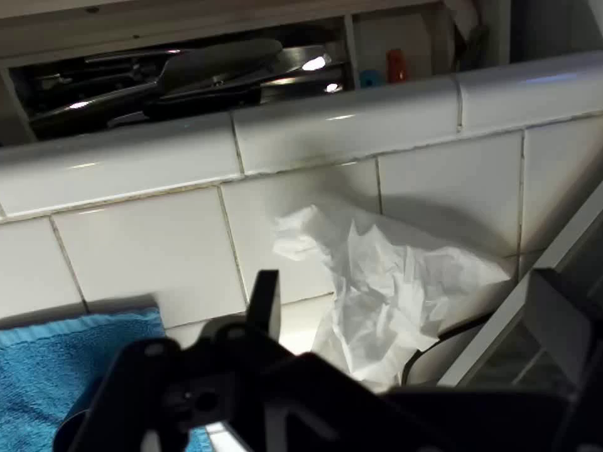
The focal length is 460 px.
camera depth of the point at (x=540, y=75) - 0.333 metres
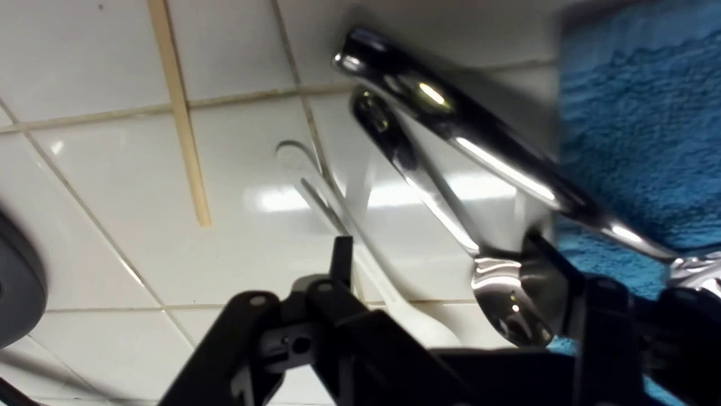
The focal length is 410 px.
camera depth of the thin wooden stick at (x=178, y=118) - 0.142 metres
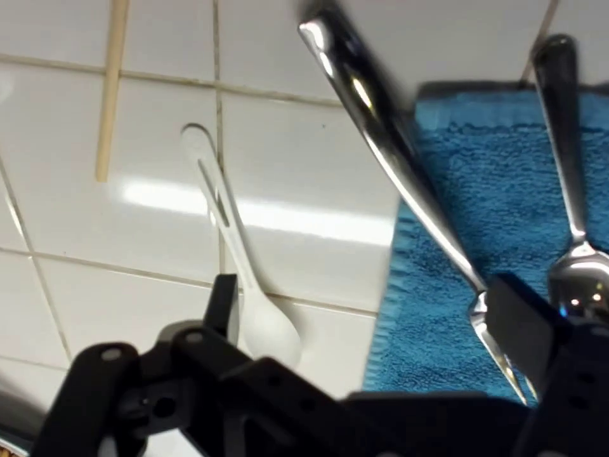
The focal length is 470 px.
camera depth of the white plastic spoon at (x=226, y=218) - 0.219 metres
